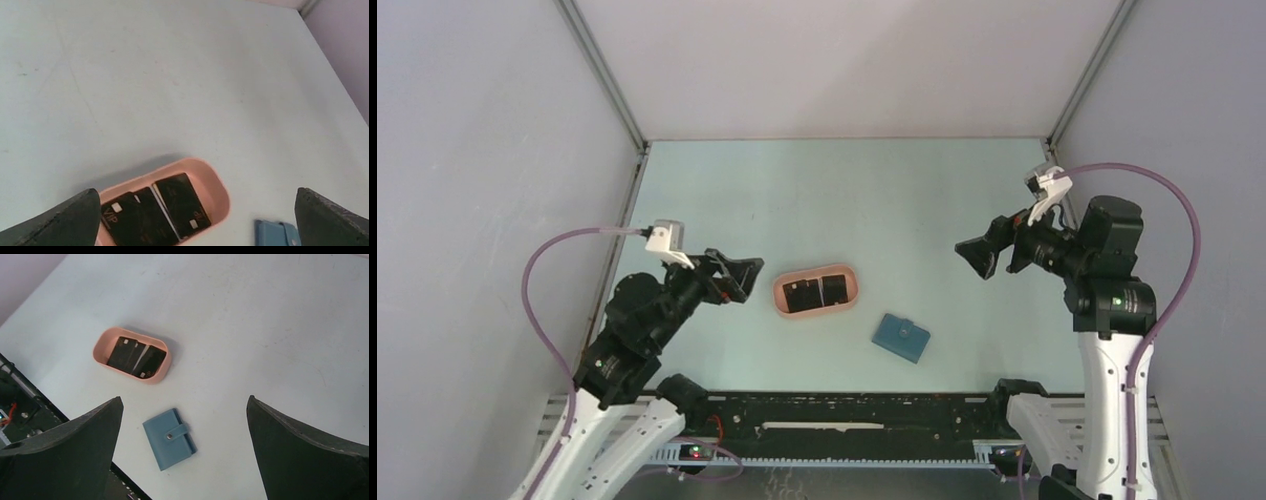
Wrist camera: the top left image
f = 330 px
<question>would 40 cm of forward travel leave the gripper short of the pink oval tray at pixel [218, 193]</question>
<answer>no</answer>
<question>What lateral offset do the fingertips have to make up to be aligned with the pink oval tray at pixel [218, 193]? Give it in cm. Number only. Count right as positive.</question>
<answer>2.8</answer>
